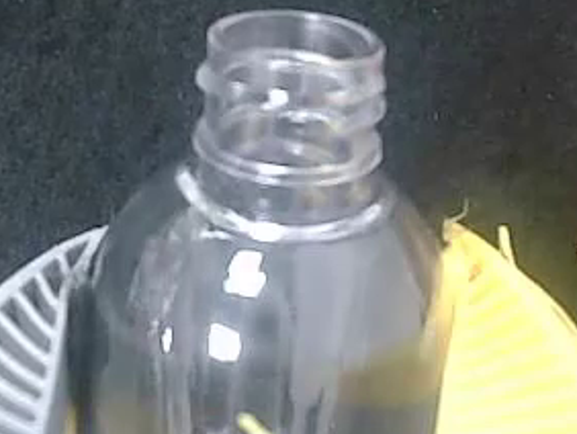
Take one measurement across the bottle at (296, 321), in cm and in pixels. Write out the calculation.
Real span ≈ 4.1 cm
Endpoints: (95, 321), (445, 321)
Span in the image = 445 - 95 = 350 px
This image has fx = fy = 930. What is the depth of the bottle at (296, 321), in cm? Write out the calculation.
Depth = focal length * real span / span in the image = 930 * 4.1 / 350 = 10.9 cm
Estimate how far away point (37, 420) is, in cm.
9.4
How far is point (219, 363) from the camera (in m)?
0.10
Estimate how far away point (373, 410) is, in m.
0.10
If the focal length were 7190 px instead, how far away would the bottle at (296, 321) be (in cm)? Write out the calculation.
Depth = focal length * real span / span in the image = 7190 * 4.1 / 350 = 84.2 cm
